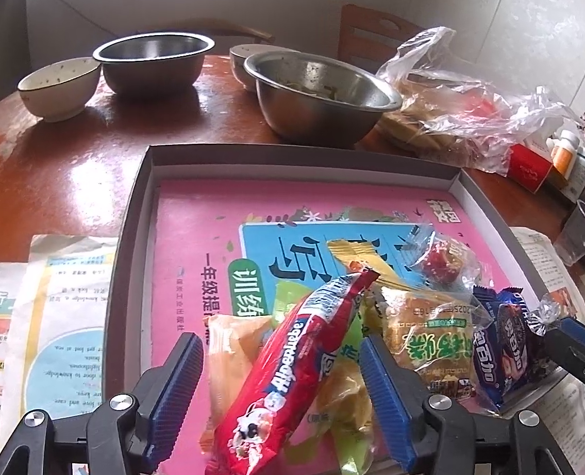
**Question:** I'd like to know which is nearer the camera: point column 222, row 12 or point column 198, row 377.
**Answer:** point column 198, row 377

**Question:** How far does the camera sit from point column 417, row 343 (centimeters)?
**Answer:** about 12.0 centimetres

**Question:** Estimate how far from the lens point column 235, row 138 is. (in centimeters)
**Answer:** about 31.8 centimetres

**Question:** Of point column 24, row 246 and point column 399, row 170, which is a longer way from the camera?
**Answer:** point column 399, row 170

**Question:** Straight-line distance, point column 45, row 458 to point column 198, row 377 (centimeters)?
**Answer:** about 6.4 centimetres

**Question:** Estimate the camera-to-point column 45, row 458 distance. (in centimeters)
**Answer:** about 4.3 centimetres

